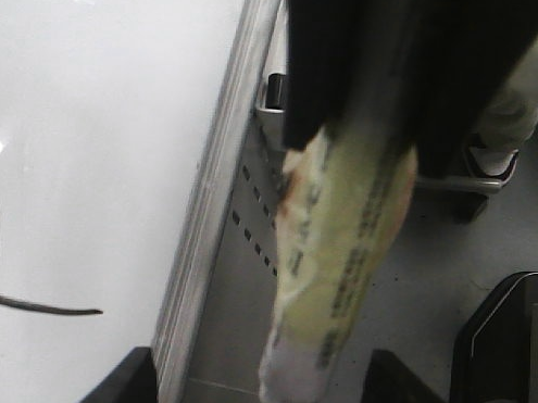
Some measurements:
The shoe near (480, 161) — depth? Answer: 1.055 meters
